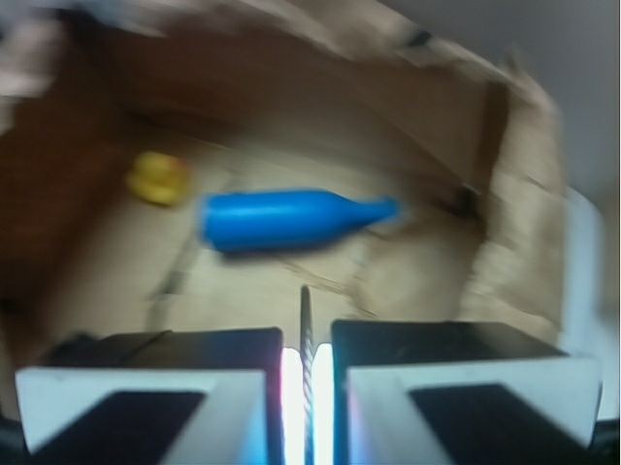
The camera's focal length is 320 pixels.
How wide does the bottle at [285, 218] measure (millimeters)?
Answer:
32 mm
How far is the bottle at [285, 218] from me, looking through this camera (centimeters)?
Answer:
17.0 cm
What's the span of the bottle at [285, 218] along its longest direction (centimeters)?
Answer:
11.1 cm
